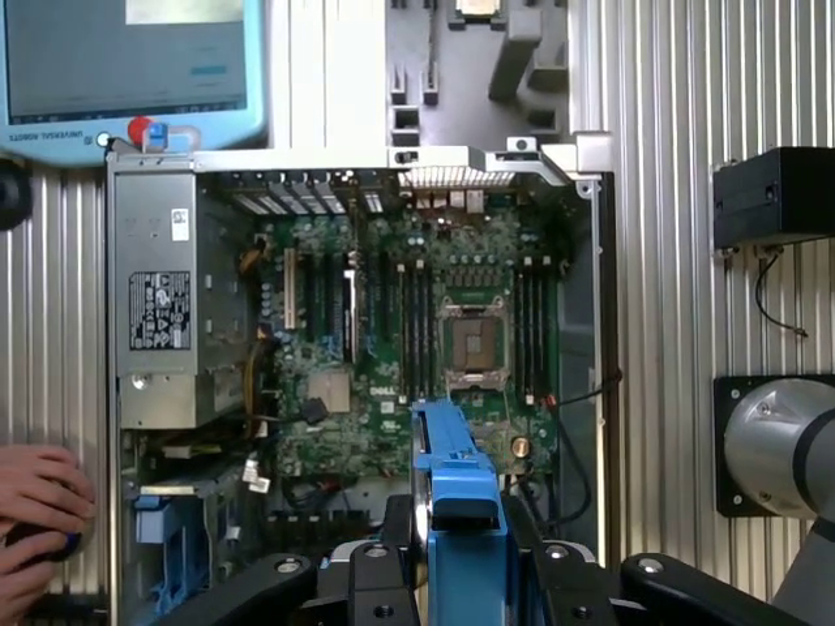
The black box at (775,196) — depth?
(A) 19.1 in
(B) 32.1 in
A
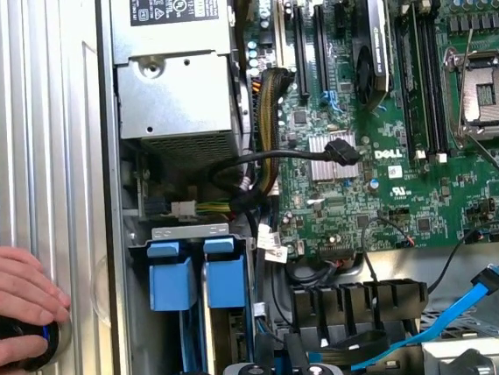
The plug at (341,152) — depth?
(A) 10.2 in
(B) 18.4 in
A
